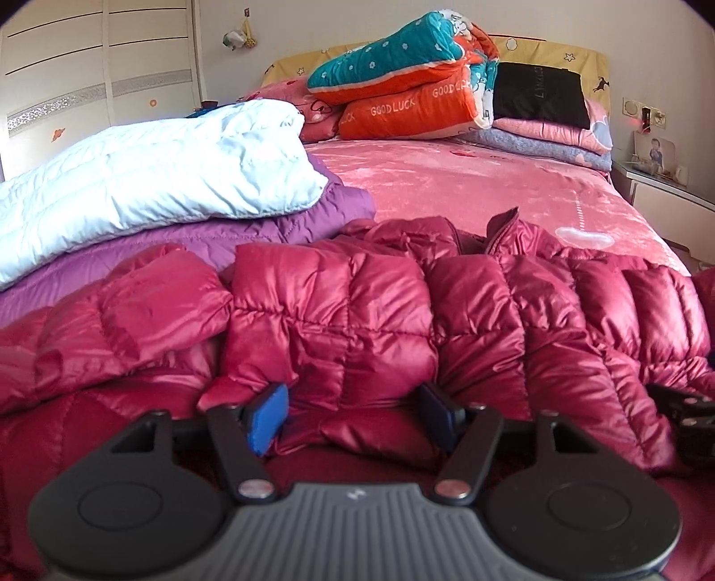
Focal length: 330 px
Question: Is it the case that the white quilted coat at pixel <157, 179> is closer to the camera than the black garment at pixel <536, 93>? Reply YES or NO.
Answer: YES

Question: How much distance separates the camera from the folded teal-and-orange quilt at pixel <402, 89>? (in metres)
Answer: about 0.926 metres

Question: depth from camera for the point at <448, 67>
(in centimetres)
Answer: about 78.8 centimetres

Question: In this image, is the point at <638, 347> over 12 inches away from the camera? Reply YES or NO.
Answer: NO

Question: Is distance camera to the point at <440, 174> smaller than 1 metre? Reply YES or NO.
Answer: YES

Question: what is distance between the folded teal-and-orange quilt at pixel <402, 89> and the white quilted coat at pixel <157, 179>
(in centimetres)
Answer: about 103.5 centimetres

